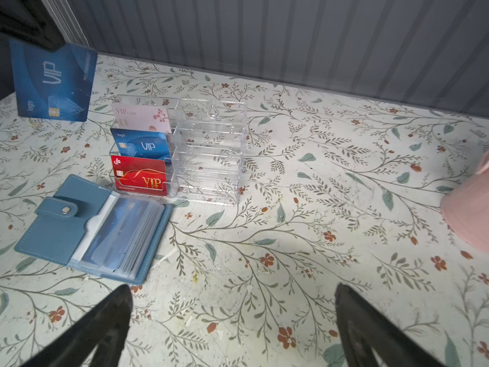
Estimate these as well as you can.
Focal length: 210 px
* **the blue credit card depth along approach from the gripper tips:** 137 mm.
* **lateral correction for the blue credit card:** Left.
